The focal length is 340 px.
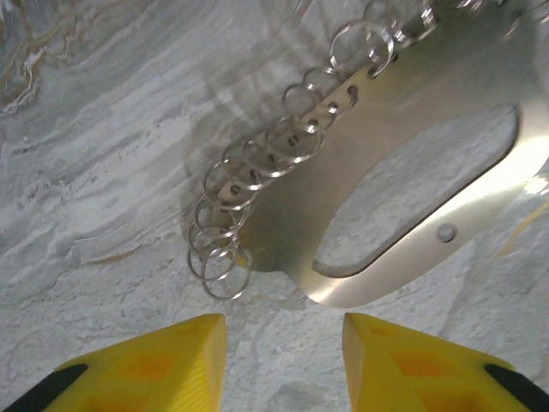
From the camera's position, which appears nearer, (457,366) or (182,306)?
(457,366)

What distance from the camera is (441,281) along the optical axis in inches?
5.62

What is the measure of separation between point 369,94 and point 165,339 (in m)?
0.113

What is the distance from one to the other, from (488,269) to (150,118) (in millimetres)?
155

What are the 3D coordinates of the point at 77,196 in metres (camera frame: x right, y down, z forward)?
(-0.085, -0.004, 0.141)

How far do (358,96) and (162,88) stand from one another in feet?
0.258

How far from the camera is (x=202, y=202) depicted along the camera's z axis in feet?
0.458

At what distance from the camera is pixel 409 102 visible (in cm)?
13.4

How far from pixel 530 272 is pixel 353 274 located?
2.98 inches

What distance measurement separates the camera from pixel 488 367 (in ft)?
0.205

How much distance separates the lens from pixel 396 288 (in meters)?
0.143

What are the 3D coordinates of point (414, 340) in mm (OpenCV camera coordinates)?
(30, 29, 73)

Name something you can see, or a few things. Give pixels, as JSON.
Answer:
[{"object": "keyring", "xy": [377, 129]}]

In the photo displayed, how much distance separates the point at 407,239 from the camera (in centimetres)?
14.1

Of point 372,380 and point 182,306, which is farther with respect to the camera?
point 182,306

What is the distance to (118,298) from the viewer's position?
145mm

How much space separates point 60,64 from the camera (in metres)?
0.135
